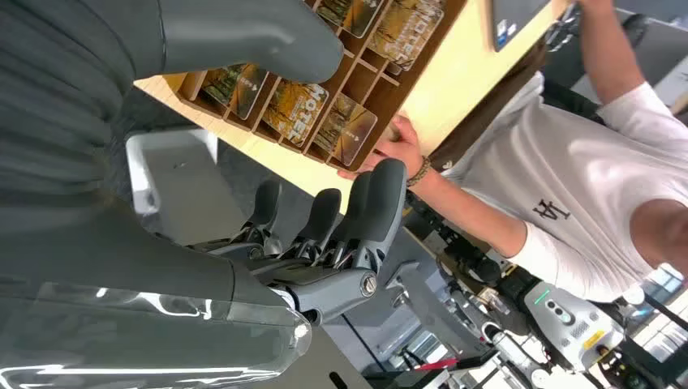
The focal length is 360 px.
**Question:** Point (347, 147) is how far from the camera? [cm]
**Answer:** 33.8 cm

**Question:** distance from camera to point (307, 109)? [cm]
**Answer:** 30.9 cm

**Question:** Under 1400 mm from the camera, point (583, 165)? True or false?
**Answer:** true

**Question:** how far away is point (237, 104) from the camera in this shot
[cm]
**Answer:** 29.5 cm

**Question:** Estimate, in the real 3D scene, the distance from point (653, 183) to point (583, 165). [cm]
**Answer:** 11.1 cm

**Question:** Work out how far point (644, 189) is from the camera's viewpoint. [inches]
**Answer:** 25.4 in

